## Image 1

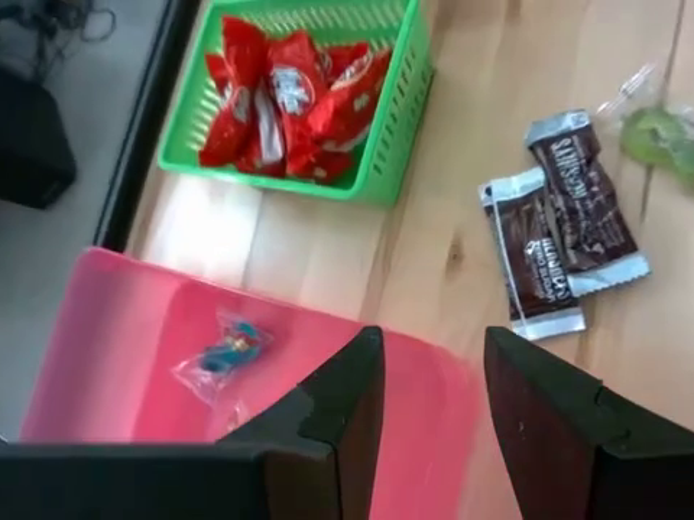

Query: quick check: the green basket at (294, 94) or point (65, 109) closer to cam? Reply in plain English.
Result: In the depth comparison of the green basket at (294, 94) and point (65, 109), the closer one is the green basket at (294, 94).
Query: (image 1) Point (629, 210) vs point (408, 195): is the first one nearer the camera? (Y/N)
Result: Y
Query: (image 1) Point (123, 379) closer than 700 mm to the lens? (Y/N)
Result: Y
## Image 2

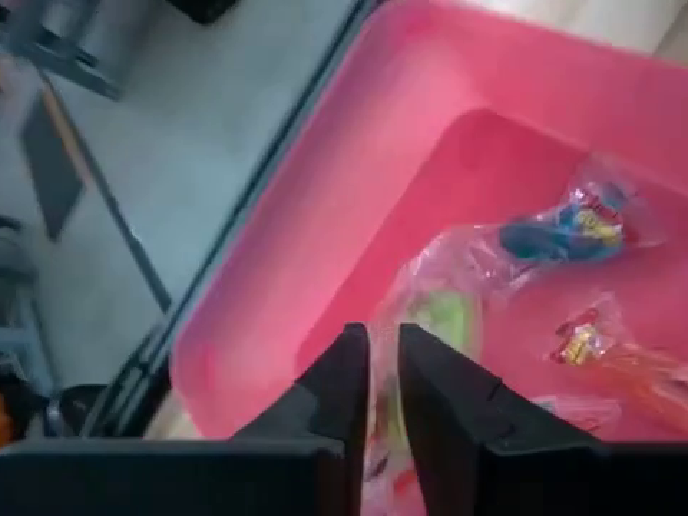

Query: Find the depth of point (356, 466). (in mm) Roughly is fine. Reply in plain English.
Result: The distance from the camera to point (356, 466) comes out to 76 mm.
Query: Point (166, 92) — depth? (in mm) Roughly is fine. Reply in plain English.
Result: Measured from the camera, point (166, 92) is 2139 mm away.
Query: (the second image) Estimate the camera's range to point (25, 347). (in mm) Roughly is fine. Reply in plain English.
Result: Point (25, 347) appears at a camera distance of 2335 mm.
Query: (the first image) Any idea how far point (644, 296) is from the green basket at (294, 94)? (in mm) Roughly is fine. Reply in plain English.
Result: Point (644, 296) and the green basket at (294, 94) sit about 206 mm from each other.
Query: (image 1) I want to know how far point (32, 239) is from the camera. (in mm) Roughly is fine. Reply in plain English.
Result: By my estimate, point (32, 239) is 2180 mm from the camera.
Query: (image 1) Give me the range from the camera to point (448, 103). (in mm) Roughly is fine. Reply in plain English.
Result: The distance between the lens and point (448, 103) is 260 mm.
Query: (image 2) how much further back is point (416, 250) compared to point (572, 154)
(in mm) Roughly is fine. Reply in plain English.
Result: The difference in camera distance, point (416, 250) minus point (572, 154), is 35 mm.
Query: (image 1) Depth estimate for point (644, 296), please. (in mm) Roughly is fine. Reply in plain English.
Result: Seen from the camera, point (644, 296) lies at a depth of 189 mm.
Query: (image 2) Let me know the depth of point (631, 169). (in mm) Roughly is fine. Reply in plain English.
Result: In camera coordinates, point (631, 169) has a depth of 170 mm.
